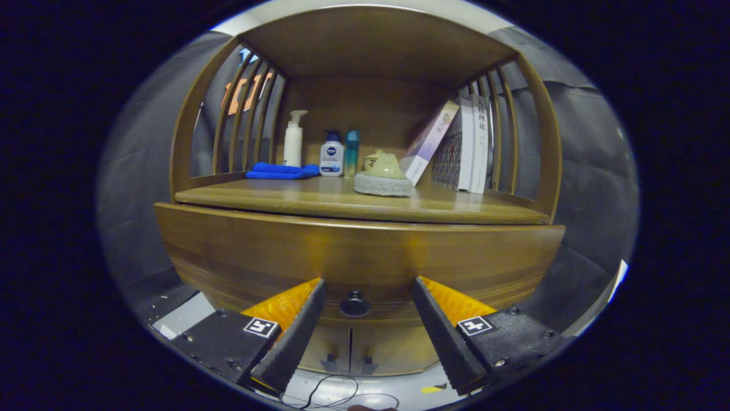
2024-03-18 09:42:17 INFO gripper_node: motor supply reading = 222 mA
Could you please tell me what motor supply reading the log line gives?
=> The log line gives a motor supply reading of 222 mA.
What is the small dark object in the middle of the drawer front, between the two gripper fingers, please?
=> A round drawer knob.
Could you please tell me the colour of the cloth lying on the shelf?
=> Bright blue.
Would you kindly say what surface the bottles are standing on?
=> They are standing on the shelf of a brown wooden cabinet.
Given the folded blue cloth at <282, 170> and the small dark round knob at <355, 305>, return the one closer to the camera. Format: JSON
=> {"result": "small dark round knob"}
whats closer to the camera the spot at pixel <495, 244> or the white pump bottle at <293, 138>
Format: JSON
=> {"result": "spot at pixel <495, 244>"}
